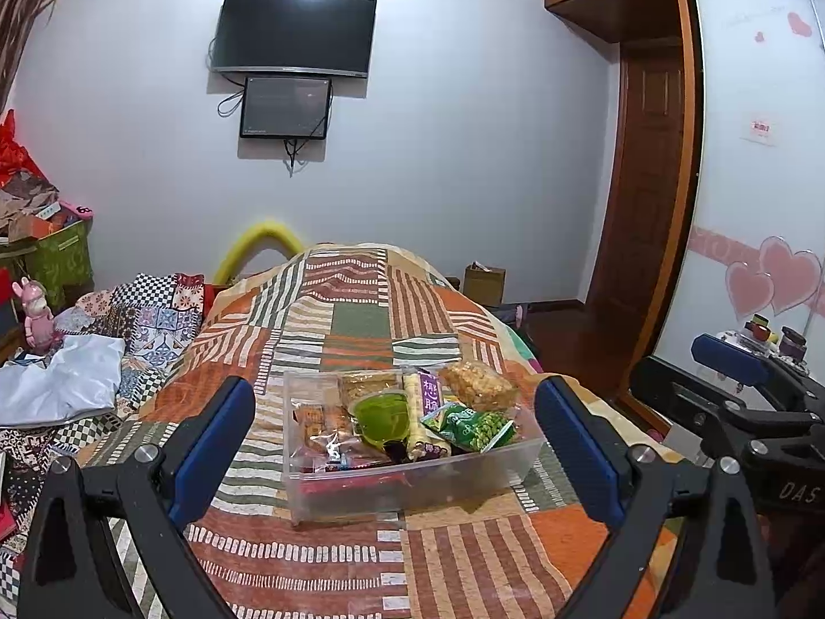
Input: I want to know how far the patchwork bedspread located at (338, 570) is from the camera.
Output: 215 millimeters
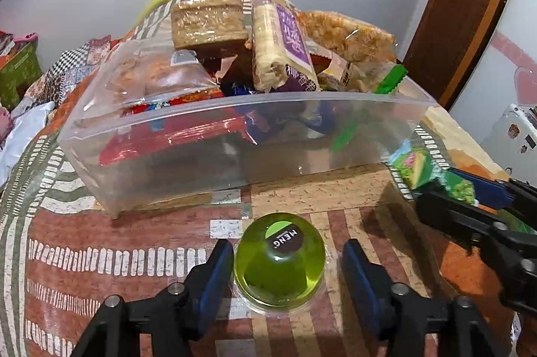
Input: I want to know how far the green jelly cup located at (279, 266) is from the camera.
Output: 95 millimeters
